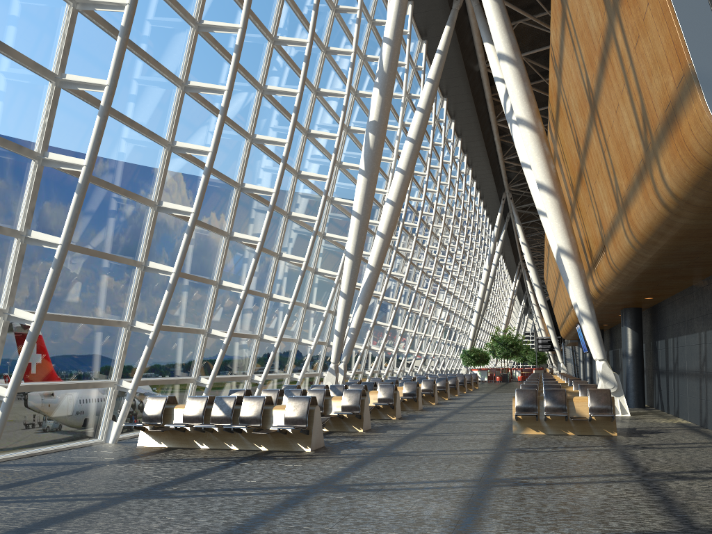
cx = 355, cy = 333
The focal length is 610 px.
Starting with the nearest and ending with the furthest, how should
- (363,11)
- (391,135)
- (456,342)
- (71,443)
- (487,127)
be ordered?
(71,443), (363,11), (391,135), (487,127), (456,342)

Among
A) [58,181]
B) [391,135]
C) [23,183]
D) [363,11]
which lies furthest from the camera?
[391,135]

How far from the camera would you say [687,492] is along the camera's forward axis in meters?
6.39

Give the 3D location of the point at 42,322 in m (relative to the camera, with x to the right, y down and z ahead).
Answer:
(-4.34, -0.16, 8.47)

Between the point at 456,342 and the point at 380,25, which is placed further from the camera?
the point at 456,342

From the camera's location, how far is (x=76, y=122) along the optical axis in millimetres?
9117

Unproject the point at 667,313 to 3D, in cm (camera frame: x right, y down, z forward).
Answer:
(818, -53, 1611)

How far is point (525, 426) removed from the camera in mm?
12012

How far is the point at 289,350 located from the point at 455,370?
39537 mm

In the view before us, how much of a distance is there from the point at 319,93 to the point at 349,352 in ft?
24.6

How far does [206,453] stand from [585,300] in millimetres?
10532

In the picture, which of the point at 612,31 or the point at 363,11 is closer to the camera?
the point at 612,31

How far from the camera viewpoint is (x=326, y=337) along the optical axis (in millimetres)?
21522

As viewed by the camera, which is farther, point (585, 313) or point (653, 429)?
point (585, 313)

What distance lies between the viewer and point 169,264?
12030 mm

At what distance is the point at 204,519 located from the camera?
18.1 feet

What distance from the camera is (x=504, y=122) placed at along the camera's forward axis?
3899 centimetres

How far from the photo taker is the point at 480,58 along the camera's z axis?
86.3ft

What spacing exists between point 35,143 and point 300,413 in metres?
5.50

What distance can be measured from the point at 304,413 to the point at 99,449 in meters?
3.57

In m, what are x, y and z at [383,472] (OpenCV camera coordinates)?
(0.35, 1.77, 7.81)

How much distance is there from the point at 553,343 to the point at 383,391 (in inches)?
1368

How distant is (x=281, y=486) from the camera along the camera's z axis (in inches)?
275
